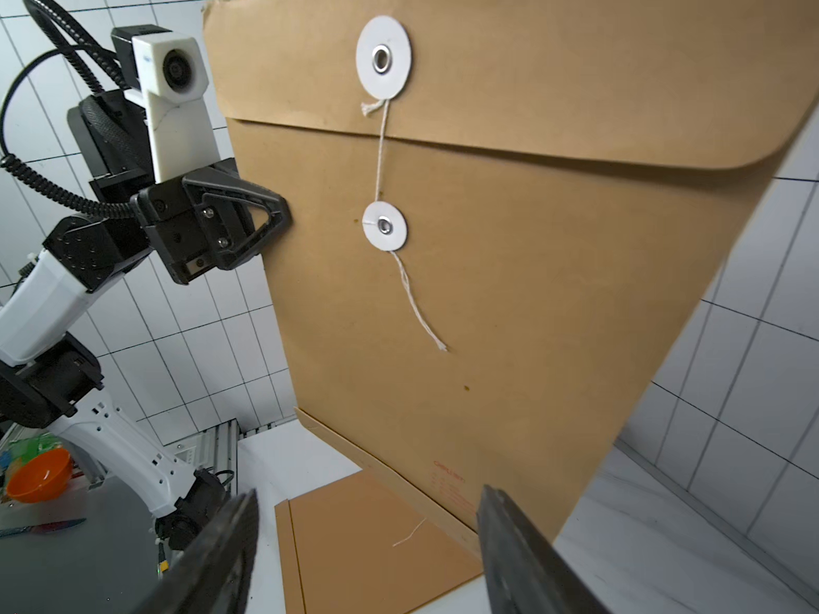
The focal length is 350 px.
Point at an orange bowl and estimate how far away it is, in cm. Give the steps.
Position in the image: (37, 483)
Opposite edges: (31, 460), (51, 499)
Apparent size = sqrt((51 - 31)^2 + (499 - 460)^2) = 44 px
Actual size ≈ 9.6 cm
Depth = focal length * actual size / apparent size = 350 * 9.6 / 44 = 76.4 cm
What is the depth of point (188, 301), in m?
0.72
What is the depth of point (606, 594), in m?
0.48
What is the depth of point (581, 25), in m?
0.09
